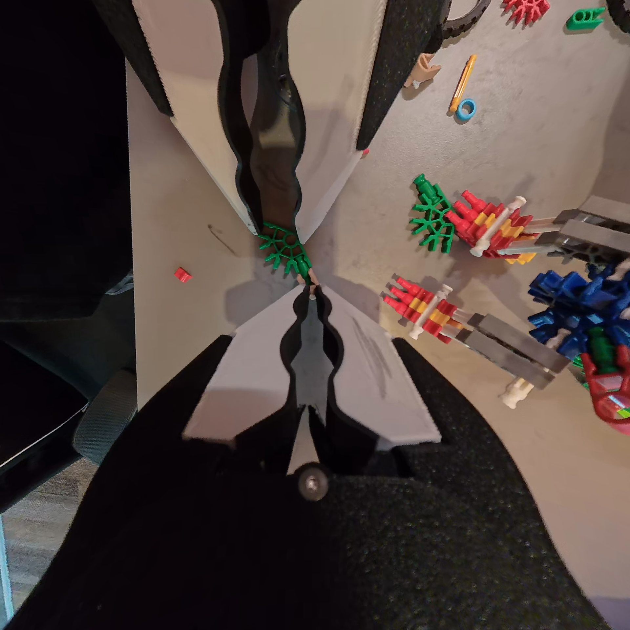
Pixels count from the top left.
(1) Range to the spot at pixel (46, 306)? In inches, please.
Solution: 7.0 inches.
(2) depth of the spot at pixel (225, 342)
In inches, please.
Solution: 3.6 inches.
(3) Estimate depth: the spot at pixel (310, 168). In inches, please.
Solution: 4.0 inches.
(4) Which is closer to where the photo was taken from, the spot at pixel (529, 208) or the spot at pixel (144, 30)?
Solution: The spot at pixel (144, 30).
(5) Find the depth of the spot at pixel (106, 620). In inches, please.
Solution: 1.4 inches.
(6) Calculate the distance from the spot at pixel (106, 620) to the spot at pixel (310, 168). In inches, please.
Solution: 4.8 inches.
